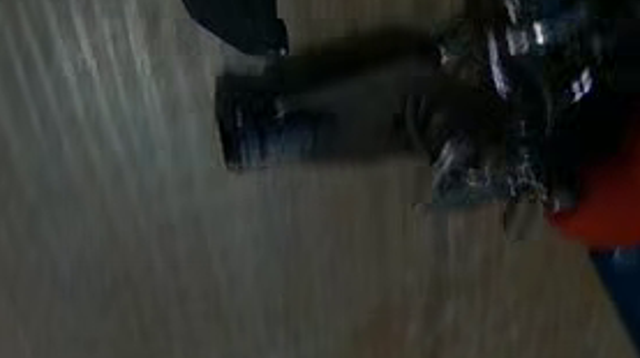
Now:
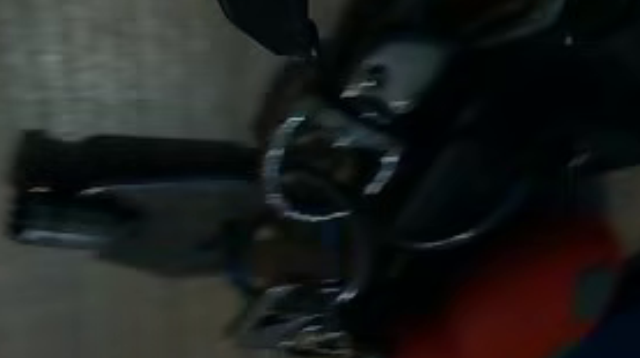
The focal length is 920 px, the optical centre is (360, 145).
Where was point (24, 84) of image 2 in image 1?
hidden
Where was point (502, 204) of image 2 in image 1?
out of view
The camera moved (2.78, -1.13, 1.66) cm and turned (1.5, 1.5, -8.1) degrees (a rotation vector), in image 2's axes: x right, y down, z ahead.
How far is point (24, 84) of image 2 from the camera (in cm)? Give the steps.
Same point in image 1: hidden, so can't triangulate
Depth ~ 11.8 cm
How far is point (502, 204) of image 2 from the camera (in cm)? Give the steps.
Same point in image 1: out of view, so can't triangulate
Depth ~ 13.9 cm
